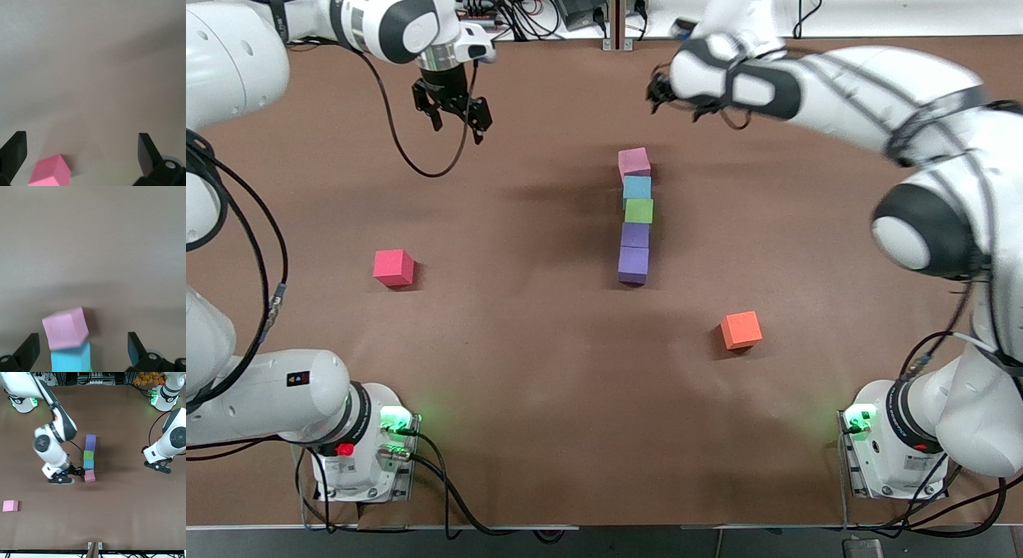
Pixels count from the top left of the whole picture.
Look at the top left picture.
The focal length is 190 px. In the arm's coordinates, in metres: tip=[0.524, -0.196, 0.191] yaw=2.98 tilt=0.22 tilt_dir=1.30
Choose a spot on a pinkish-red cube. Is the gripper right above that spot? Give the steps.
Pinkish-red cube: pixel (51, 172)
Where the gripper would land: (91, 71)
Offset right in the image ≈ -0.082 m
Offset up in the image ≈ -0.196 m
Image right, in the arm's axes = (cos(yaw), sin(yaw)) = (cos(2.98), sin(2.98)) = (-0.987, 0.161)
Image up, in the arm's axes = (-sin(yaw), cos(yaw)) = (-0.161, -0.987)
Move = offset right × image right + offset up × image up = -0.082 × (-0.987, 0.161) + (-0.196) × (-0.161, -0.987) = (0.112, 0.180) m
Target = tip + move = (0.524, -0.196) + (0.112, 0.180) = (0.636, -0.016) m
Length of the move = √(0.112² + 0.180²) = 0.212 m
Lined up (within 0.02 m)? 0.212 ≥ 0.02, so no
